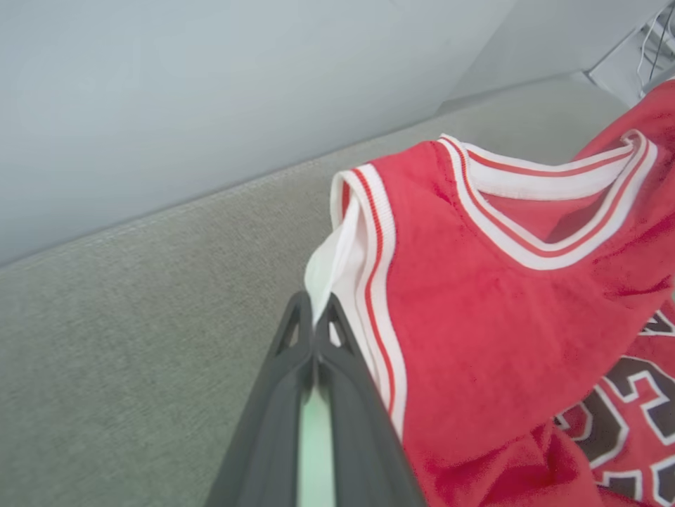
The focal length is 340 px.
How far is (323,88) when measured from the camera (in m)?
0.397

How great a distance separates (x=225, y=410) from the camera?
160 mm

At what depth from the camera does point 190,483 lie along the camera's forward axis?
0.140 metres

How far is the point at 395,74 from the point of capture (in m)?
0.455

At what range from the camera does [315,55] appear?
13.81 inches

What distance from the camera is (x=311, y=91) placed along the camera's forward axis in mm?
392

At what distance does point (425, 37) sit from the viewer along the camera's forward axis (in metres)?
0.424

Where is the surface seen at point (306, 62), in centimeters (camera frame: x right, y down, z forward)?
(-3.1, -19.3, 35.2)

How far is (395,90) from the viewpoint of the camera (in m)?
0.486

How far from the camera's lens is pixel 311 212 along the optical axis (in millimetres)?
239
